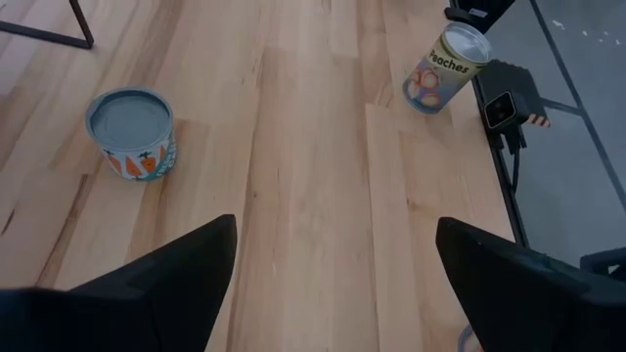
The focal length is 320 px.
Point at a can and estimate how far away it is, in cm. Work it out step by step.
Location: (129, 117)
Opposite edges: (126, 88), (136, 179)
Span in pixels = sqrt((136 - 126)^2 + (179 - 88)^2) = 92 px
Physical span ≈ 8.0 cm
Distance = focal length * physical span / span in pixels = 320 * 8.0 / 92 = 27.8 cm
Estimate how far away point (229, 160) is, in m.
0.331
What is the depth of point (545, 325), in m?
0.065
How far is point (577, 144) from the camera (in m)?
2.119
